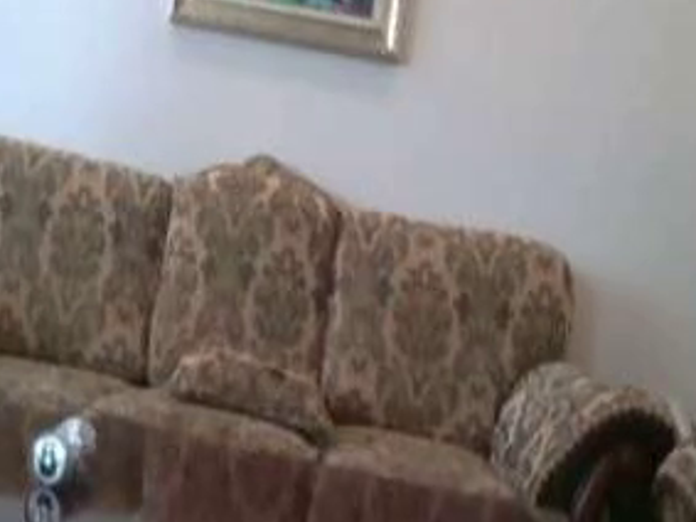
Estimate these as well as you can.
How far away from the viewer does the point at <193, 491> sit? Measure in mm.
1120 mm.

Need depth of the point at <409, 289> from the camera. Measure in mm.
2485 mm.

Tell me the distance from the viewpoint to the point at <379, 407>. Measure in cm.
242 cm.

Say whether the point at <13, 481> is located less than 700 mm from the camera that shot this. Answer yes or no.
No.

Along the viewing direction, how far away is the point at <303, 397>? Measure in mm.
2071 mm.

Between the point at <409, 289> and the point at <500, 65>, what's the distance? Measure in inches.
30 in.

